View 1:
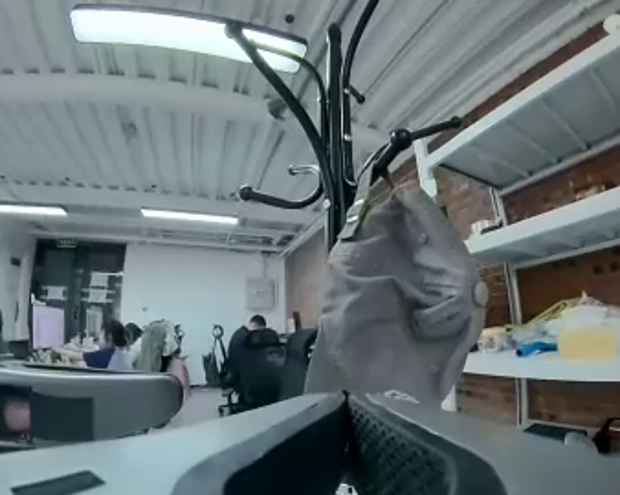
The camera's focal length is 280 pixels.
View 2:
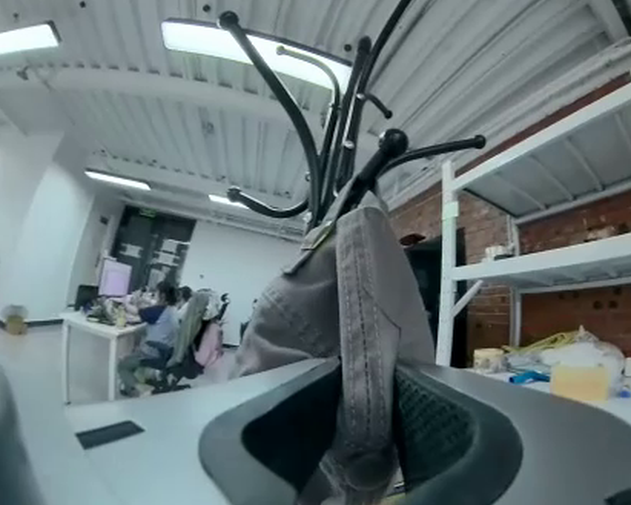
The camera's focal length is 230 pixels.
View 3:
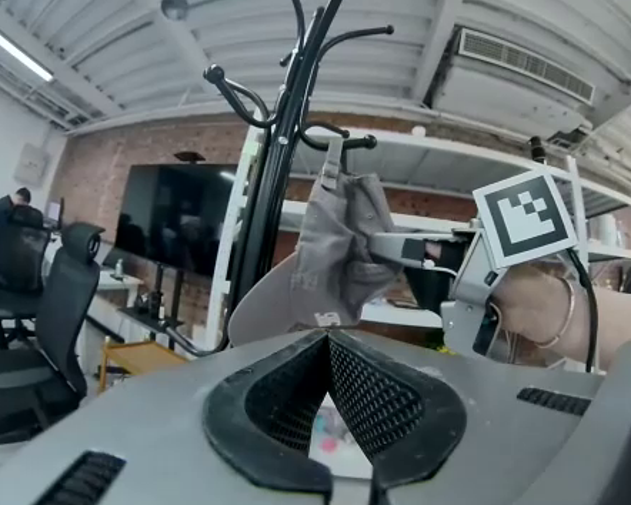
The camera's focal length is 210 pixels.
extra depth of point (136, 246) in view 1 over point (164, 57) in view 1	3.01 meters
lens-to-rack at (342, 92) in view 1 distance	0.40 meters
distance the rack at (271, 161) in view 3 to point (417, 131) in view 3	1.05 meters
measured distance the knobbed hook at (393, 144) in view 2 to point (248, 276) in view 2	5.04 meters
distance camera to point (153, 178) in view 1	3.11 meters
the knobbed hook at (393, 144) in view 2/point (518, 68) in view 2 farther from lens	point (518, 68) in view 2
